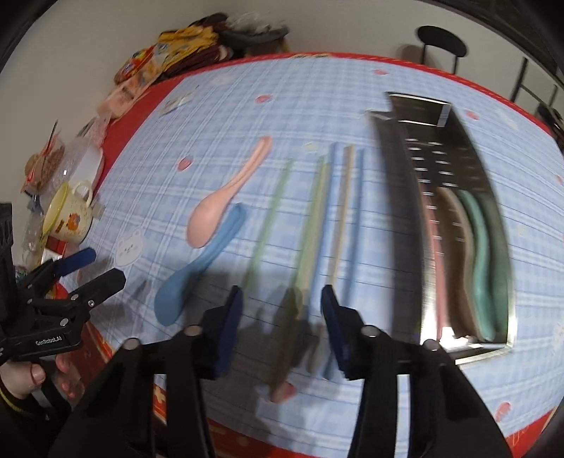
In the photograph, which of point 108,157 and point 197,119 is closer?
point 197,119

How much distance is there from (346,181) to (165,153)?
278mm

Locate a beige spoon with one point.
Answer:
(468, 247)

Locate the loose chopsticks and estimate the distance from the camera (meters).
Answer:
[343,198], 0.198 meters

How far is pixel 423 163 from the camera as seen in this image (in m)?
0.194

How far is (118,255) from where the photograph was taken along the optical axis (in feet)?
0.778

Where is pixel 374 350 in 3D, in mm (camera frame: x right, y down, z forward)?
(33, 41, 63)

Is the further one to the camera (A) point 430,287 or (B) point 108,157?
(B) point 108,157

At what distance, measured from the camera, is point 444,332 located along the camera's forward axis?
0.129 metres

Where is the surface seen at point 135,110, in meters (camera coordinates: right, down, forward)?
(-0.432, -0.369, 0.456)

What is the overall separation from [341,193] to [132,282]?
25.9 centimetres

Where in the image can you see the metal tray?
(469, 144)

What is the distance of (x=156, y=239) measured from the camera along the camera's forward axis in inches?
9.07

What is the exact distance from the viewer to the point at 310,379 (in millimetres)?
143

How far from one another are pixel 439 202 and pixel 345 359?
18.9 cm

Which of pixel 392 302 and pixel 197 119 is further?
pixel 197 119

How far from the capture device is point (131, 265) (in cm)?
22.5

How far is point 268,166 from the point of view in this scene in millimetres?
234

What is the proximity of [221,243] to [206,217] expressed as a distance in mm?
29

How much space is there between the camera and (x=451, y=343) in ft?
0.404
